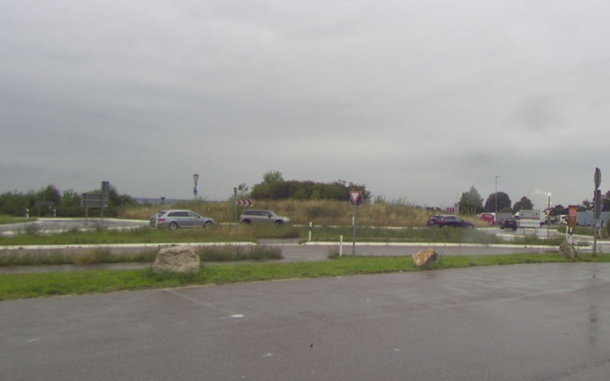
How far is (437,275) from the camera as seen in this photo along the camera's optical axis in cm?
1166

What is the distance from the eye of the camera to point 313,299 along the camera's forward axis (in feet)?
28.0

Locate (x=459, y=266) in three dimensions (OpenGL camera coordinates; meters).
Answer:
(3.83, -1.82, -13.71)

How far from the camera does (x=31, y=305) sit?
8.00 metres

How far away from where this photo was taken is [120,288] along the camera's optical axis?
376 inches

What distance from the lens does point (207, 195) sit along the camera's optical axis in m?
63.5

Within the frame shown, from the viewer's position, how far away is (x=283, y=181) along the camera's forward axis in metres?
69.0

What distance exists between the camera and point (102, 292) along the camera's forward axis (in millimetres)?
9085

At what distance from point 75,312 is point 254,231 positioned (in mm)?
29140

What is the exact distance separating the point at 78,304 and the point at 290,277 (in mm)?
4204

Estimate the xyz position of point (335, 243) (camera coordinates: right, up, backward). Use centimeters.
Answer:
(185, -308, -3371)

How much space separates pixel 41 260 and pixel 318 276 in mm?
14706

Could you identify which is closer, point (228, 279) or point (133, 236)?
point (228, 279)

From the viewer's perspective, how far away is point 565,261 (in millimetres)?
15210

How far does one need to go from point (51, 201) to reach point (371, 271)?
230ft

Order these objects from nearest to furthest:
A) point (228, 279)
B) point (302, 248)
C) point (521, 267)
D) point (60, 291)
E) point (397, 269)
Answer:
point (60, 291)
point (228, 279)
point (397, 269)
point (521, 267)
point (302, 248)

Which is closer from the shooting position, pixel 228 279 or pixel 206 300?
pixel 206 300

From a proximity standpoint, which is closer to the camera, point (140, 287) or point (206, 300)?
point (206, 300)

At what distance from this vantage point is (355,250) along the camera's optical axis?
1104 inches

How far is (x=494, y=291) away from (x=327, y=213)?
44.1 metres

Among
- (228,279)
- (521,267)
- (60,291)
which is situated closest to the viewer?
(60,291)

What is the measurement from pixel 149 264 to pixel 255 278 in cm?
200

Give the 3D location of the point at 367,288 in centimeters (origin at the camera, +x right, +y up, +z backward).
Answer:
(109, -167, -985)
